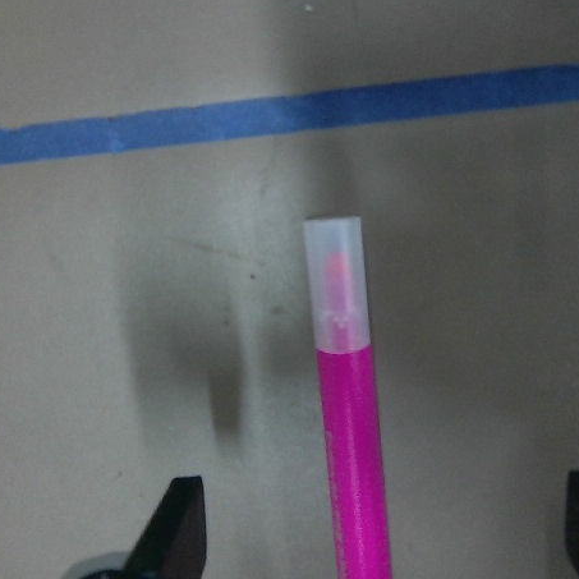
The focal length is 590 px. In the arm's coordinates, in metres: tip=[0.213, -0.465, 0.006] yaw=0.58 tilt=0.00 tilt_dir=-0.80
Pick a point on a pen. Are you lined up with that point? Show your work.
Pen: at (353, 439)
Going straight down, the gripper lands at: (378, 466)
Gap right in the picture ≈ -0.007 m
Gap up in the picture ≈ 0.009 m
Picture right, in the arm's axes = (cos(yaw), sin(yaw)) = (cos(0.58), sin(0.58)) = (0.836, 0.548)
Picture up, in the arm's axes = (-sin(yaw), cos(yaw)) = (-0.548, 0.836)
Move = gap right * picture right + gap up * picture up = -0.007 * (0.836, 0.548) + 0.009 * (-0.548, 0.836) = (-0.011, 0.004) m
Target = tip + move = (0.213, -0.465) + (-0.011, 0.004) = (0.202, -0.461) m
Distance to move = sqrt((-0.011)^2 + 0.004^2) = 0.012 m
Lined up (within 0.02 m)? 0.012 < 0.02, so yes
